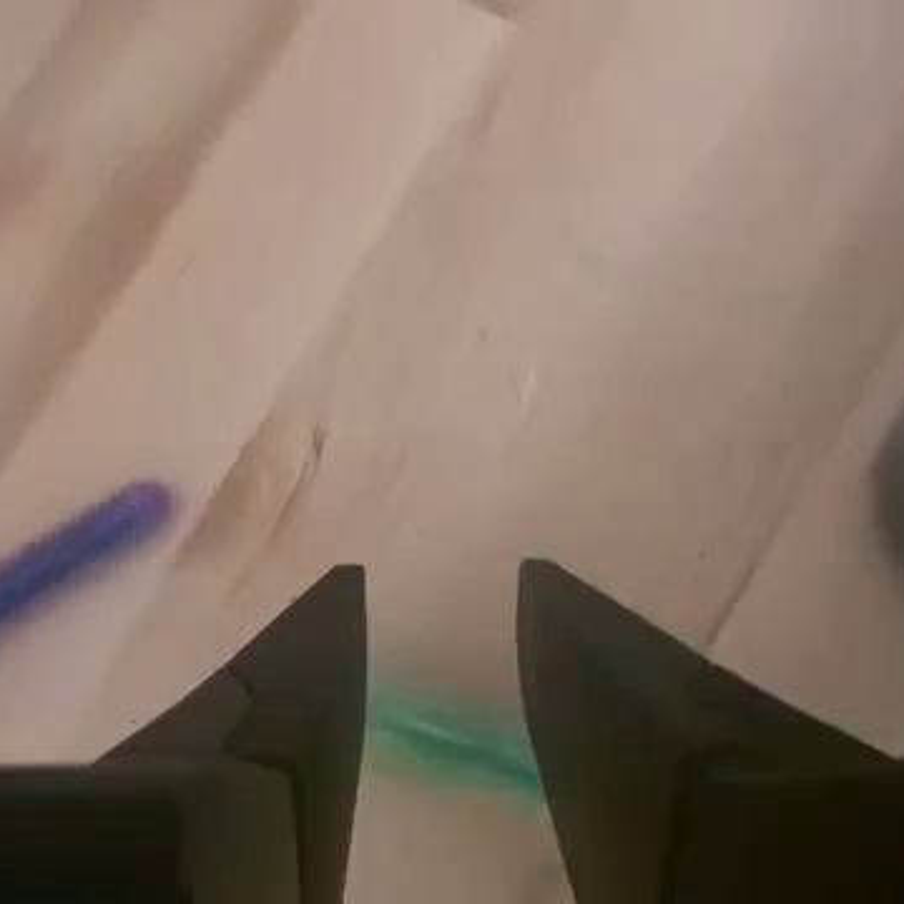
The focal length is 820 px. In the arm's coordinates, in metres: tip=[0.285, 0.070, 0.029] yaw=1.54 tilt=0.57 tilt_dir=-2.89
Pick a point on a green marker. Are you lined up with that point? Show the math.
Green marker: pixel (453, 742)
Spot straight below the gripper: (467, 600)
Gap right in the image ≈ -0.003 m
Gap up in the image ≈ -0.026 m
Image right, in the arm's axes = (cos(yaw), sin(yaw)) = (cos(1.54), sin(1.54)) = (0.031, 1.000)
Image up, in the arm's axes = (-sin(yaw), cos(yaw)) = (-1.000, 0.031)
Move = gap right × image right + gap up × image up = -0.003 × (0.031, 1.000) + (-0.026) × (-1.000, 0.031) = (0.026, -0.004) m
Target = tip + move = (0.285, 0.070) + (0.026, -0.004) = (0.311, 0.066) m
Distance to move = √(0.026² + (-0.004)²) = 0.026 m
Lined up (within 0.02 m)? 0.026 ≥ 0.02, so no
